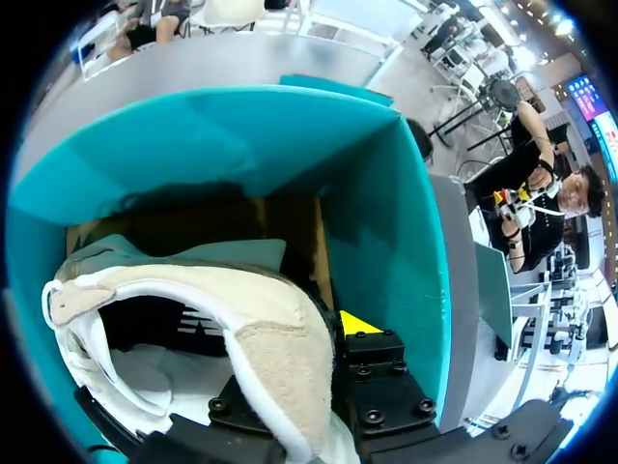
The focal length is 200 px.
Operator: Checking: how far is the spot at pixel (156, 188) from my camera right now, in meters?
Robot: 0.119 m.
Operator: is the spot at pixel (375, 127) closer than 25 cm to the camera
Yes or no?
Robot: Yes.
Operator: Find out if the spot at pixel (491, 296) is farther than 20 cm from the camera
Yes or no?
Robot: Yes.
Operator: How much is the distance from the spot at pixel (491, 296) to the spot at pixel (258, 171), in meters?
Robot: 0.646 m.
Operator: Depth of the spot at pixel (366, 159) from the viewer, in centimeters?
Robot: 13.0 cm.
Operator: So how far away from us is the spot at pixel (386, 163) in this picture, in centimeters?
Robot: 11.2 cm.
